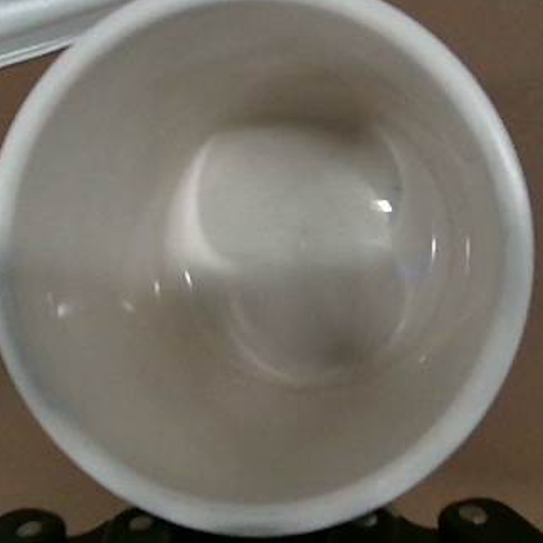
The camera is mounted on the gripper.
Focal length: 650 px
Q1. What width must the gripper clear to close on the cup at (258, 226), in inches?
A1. Best guess: 3.6 in.

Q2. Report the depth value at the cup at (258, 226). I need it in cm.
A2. 18.4 cm, roughly.

